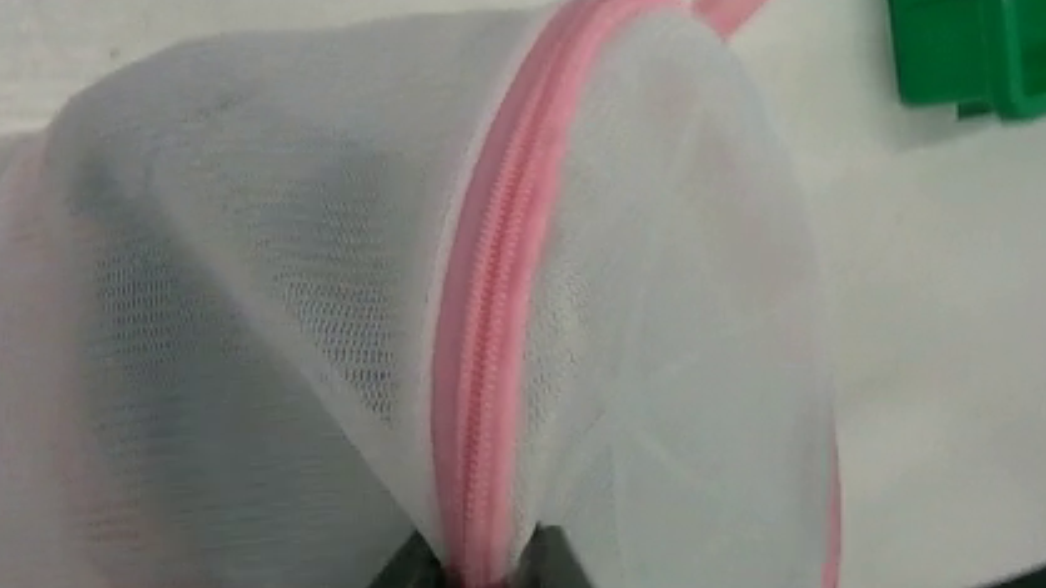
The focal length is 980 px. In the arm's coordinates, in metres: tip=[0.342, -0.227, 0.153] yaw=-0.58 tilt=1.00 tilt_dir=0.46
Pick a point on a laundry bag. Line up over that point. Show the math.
Laundry bag: at (309, 299)
Where the gripper would land: (185, 448)
Offset right in the image ≈ -0.022 m (measured parallel to the ground, though from here the point appears right of the landing spot)
Offset up in the image ≈ 0.034 m
Image right, in the arm's axes = (cos(yaw), sin(yaw)) = (cos(-0.58), sin(-0.58)) = (0.836, -0.548)
Image up, in the arm's axes = (-sin(yaw), cos(yaw)) = (0.548, 0.836)
Move = offset right × image right + offset up × image up = -0.022 × (0.836, -0.548) + 0.034 × (0.548, 0.836) = (0.000, 0.040) m
Goal = tip + move = (0.342, -0.227) + (0.000, 0.040) = (0.342, -0.187) m
Distance to move = √(0.000² + 0.040²) = 0.040 m
Lined up already (within 0.02 m)? 0.040 ≥ 0.02, so no
